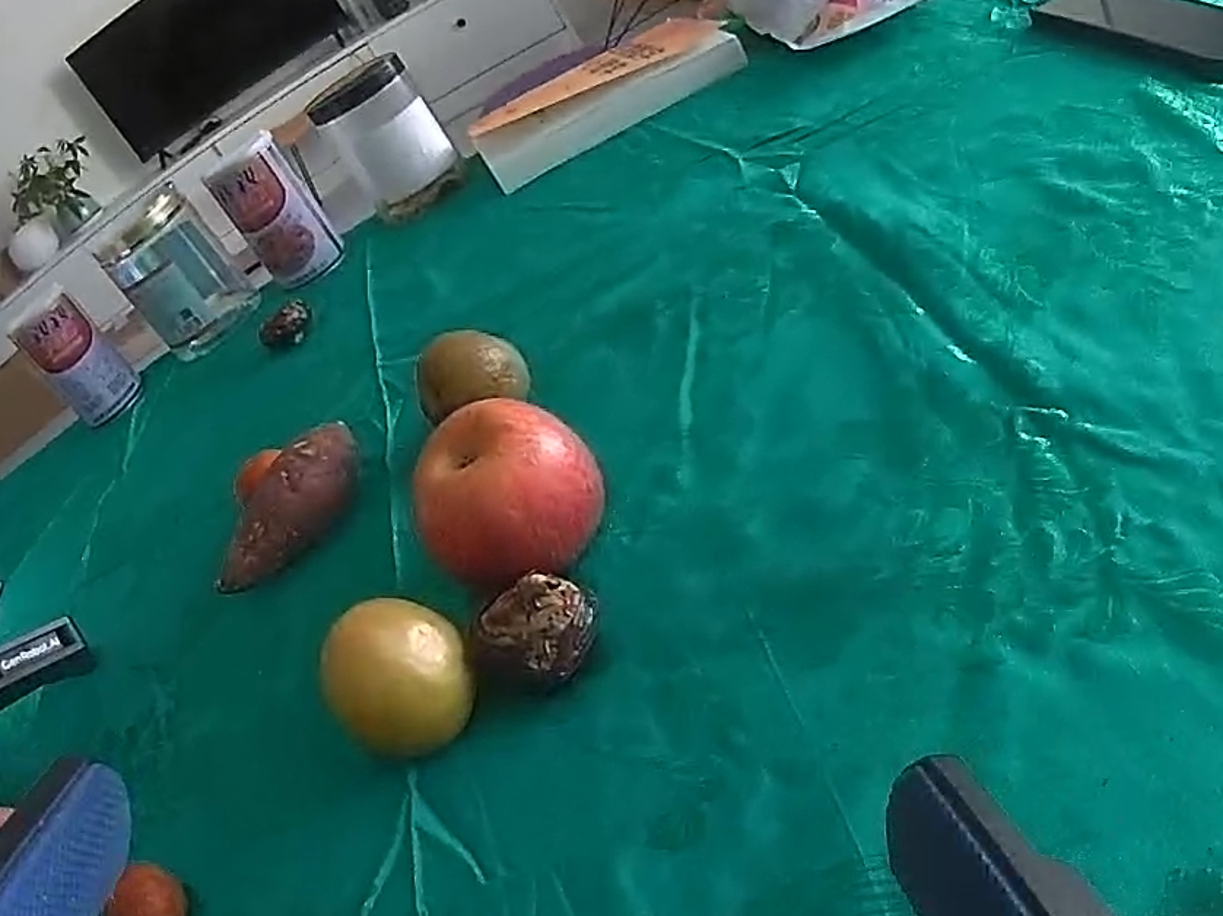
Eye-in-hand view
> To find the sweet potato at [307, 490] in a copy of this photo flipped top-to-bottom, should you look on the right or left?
Left.
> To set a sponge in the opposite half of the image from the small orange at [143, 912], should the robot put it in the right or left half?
Right.
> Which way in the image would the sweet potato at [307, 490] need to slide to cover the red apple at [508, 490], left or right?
Right.
